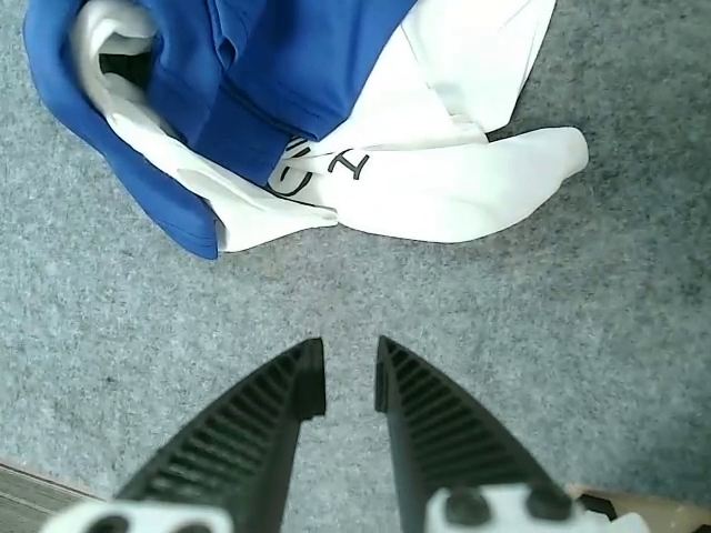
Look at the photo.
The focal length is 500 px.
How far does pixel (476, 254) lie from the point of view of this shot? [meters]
approx. 0.255m

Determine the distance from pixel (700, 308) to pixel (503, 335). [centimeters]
approx. 8.9cm

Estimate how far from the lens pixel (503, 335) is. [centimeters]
approx. 25.6cm

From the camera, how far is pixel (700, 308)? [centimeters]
approx. 23.3cm

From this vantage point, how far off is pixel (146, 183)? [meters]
approx. 0.225m

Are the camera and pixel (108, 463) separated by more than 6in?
yes

